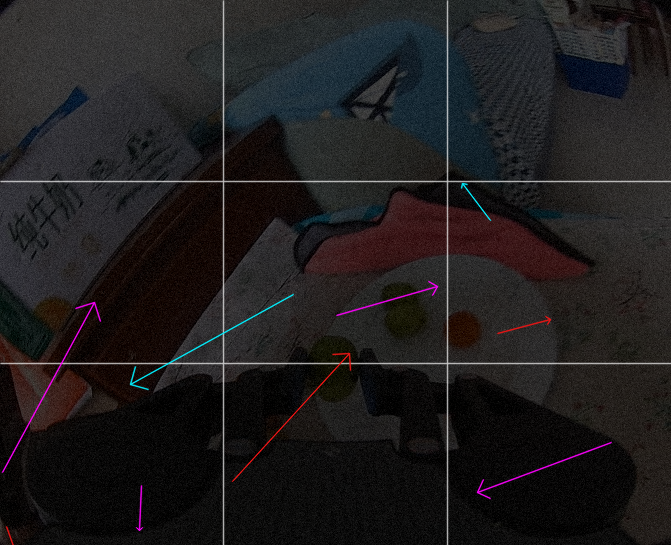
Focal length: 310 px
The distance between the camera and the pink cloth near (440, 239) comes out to 30.8 centimeters.
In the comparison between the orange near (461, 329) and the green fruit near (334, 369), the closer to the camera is the green fruit.
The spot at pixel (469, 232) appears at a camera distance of 29.1 centimeters.
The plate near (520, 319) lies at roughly 21.4 centimeters from the camera.
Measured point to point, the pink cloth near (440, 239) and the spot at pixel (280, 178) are 29.0 centimeters apart.
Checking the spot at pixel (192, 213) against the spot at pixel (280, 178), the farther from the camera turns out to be the spot at pixel (280, 178).
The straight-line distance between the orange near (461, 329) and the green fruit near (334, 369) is 13.5 centimeters.
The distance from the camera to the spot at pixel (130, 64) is 53.0 centimeters.
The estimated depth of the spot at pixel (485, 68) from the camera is 56.2 centimeters.
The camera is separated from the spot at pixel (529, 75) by 55.8 centimeters.
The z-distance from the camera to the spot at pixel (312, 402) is 27.1 centimeters.
